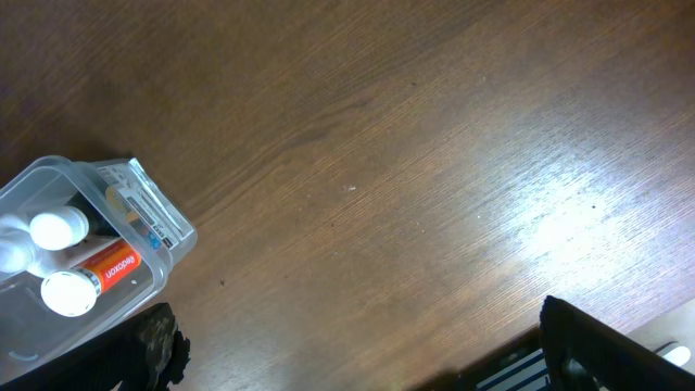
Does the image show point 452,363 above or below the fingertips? below
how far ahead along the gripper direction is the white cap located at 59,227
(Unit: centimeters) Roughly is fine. 15 centimeters
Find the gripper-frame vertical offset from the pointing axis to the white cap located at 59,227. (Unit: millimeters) down by 56 millimeters
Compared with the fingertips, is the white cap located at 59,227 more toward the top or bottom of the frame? top
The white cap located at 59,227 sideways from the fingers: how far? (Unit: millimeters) left by 207 millimeters
